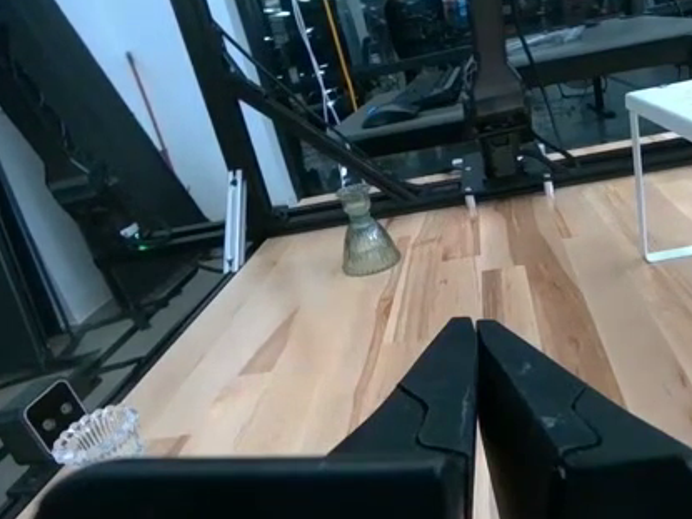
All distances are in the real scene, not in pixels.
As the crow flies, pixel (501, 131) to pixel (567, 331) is 0.37 m.
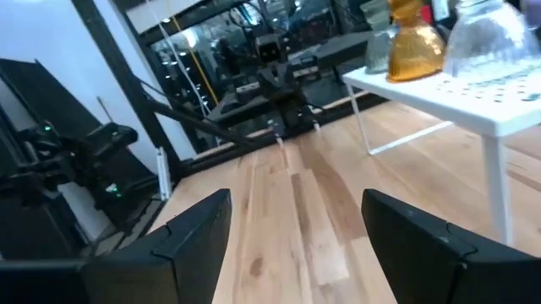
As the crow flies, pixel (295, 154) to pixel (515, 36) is 0.47 m.
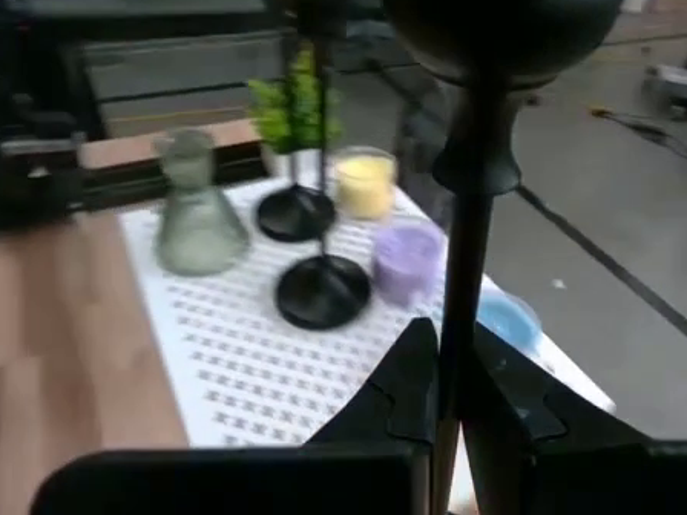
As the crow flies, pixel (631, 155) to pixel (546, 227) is 0.95 m.
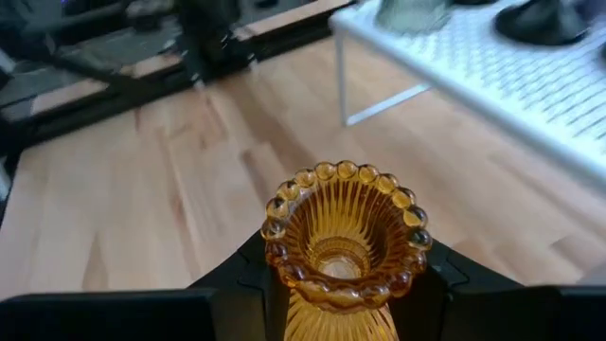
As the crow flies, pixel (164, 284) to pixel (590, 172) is 0.36 m.
